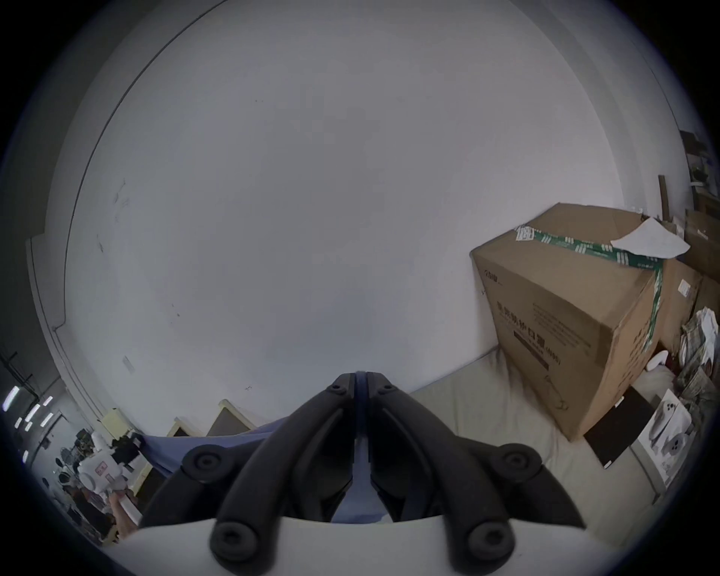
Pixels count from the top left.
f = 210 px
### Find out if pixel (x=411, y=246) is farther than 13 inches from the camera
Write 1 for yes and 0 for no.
1

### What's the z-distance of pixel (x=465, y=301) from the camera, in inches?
32 inches

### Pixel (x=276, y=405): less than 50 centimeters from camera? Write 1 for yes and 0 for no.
0

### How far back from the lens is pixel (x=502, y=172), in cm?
62 centimeters

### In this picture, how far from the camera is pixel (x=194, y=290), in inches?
32 inches

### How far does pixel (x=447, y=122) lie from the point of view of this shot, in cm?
57 centimeters

